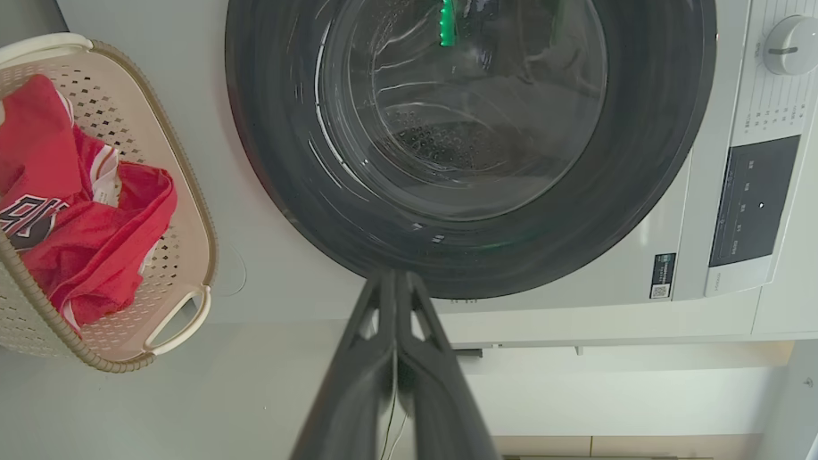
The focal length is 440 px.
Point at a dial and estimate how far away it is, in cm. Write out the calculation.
Position in the image: (795, 45)
Endpoints: (794, 75), (797, 15)
Size in the image = √((797 − 794)² + (75 − 15)²) = 60 px
True size ≈ 5.8 cm
Depth = focal length × true size ÷ size in the image = 440 × 5.8 ÷ 60 = 42.5 cm
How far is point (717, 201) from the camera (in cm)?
51.2
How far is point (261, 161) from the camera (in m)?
0.492
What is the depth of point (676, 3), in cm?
39.3
